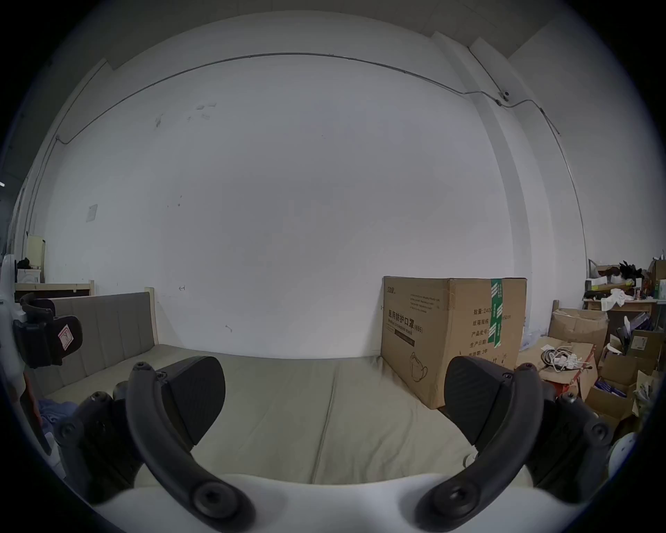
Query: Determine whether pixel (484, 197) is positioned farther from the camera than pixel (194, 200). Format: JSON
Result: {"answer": true}
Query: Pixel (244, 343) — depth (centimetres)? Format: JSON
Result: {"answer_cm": 105.2}
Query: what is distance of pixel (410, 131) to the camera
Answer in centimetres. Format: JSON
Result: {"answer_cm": 124.9}
